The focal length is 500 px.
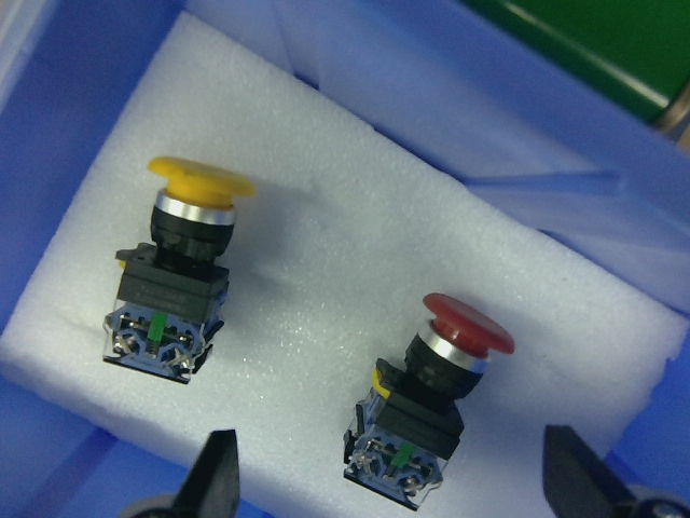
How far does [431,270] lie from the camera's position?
0.692 ft

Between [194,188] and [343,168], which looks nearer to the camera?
[194,188]

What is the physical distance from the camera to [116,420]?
8.36 inches

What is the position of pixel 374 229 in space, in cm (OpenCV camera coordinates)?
(1.0, -1.2, 20.7)

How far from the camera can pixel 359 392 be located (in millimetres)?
218

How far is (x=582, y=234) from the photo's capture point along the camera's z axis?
0.587ft

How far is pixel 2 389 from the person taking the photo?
0.661 ft

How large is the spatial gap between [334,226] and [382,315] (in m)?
0.043

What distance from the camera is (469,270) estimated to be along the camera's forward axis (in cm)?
21.2

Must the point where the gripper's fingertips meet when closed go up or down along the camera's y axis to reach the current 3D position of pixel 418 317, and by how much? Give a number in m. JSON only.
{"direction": "up", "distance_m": 0.033}

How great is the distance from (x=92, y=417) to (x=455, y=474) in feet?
0.530

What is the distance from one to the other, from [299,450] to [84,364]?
0.098m

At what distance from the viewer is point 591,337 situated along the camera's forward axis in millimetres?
220

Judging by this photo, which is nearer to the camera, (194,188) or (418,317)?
(194,188)

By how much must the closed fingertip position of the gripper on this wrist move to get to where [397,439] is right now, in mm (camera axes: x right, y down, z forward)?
(6, 10, 27)

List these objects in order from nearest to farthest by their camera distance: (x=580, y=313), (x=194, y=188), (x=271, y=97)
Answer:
(x=194, y=188)
(x=271, y=97)
(x=580, y=313)

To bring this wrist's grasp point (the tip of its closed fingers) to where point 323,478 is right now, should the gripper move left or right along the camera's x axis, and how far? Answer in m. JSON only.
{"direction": "left", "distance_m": 0.023}

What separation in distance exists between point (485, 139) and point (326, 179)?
7.6 centimetres

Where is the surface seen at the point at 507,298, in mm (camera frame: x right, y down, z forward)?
(68, 17, 215)

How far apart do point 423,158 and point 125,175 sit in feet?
0.393

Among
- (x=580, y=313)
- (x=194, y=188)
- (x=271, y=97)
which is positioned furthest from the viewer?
(x=580, y=313)

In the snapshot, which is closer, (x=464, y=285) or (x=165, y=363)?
(x=165, y=363)

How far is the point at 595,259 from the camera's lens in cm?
20.7

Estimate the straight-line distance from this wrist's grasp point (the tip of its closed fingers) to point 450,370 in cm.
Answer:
3.9

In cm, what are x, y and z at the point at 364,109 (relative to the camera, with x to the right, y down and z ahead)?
(0.6, -5.5, 18.3)

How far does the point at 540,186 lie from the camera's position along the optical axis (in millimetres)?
152

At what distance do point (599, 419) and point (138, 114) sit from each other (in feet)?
0.778
